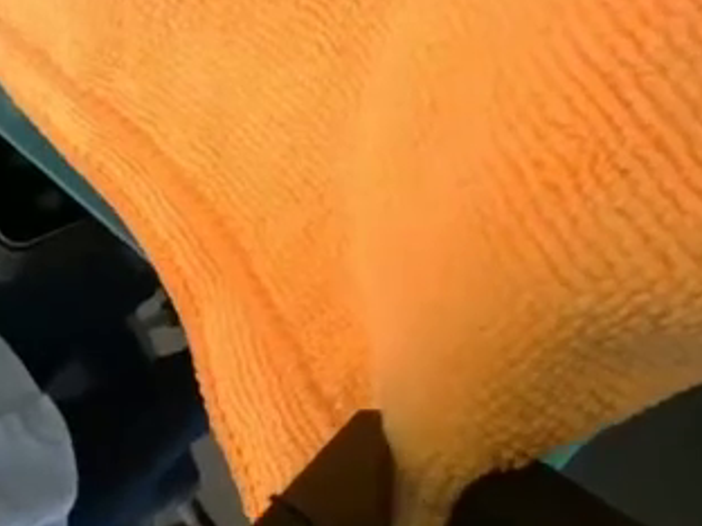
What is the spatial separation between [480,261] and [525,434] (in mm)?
21

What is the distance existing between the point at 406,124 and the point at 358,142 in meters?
0.01

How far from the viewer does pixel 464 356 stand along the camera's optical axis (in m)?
0.08

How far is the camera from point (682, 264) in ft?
0.24

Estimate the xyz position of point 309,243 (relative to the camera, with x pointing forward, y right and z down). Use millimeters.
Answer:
(115, -7, -3)

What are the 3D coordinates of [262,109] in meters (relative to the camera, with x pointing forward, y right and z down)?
(0.119, -0.014, -0.025)

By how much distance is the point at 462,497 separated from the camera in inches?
3.28

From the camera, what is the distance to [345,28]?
0.11 m

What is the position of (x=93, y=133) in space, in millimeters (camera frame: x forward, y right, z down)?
(138, -48, -24)

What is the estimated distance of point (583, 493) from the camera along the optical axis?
7.5 cm

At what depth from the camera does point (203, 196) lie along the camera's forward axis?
0.13 meters

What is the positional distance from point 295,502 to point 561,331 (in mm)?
33

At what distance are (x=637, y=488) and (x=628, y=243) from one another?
5.29 inches

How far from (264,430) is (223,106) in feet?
0.18

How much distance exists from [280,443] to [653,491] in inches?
4.61

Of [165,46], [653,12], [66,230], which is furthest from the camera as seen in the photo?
[66,230]

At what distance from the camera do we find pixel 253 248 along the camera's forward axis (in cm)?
12.2

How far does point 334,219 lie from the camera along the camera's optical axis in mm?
111

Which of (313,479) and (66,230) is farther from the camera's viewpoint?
(66,230)

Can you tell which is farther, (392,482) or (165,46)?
(165,46)

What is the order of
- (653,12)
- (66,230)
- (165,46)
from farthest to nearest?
(66,230), (165,46), (653,12)

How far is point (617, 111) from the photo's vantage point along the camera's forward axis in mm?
74

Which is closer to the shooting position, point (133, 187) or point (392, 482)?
point (392, 482)
